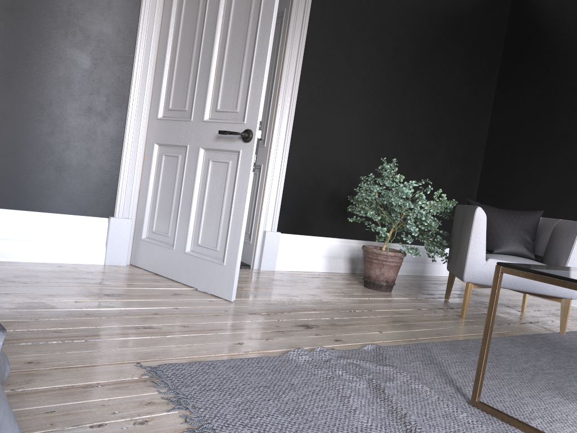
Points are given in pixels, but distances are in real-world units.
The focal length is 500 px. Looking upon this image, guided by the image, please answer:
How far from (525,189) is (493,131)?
82cm

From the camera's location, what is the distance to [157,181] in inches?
138

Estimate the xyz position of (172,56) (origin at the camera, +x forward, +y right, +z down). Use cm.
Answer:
(345, -80, -117)

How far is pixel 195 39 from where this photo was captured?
3.29 meters

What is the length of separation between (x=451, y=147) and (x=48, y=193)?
413 cm

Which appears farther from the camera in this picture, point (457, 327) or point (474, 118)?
point (474, 118)

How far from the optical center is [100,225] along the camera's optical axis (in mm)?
3463

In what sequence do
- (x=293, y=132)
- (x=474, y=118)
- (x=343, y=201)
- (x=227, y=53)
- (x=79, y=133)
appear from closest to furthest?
1. (x=227, y=53)
2. (x=79, y=133)
3. (x=293, y=132)
4. (x=343, y=201)
5. (x=474, y=118)

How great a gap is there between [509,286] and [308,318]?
1572 millimetres

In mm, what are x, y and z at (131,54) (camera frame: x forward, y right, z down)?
(3433, -1082, -1178)

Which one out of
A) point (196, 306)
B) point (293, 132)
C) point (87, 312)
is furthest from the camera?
point (293, 132)

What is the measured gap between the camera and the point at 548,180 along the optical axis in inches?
207

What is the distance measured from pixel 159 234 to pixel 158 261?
0.19 m

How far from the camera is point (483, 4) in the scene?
18.0ft

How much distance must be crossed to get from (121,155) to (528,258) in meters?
3.05

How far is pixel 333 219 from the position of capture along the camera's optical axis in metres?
4.71

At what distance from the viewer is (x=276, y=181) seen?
4.26m

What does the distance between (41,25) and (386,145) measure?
316cm

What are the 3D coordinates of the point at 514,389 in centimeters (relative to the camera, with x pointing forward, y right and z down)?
(217, 98, 71)

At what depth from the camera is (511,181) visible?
5.60 metres

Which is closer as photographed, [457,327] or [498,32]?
[457,327]

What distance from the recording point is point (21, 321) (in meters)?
2.10

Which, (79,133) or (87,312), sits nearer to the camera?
(87,312)
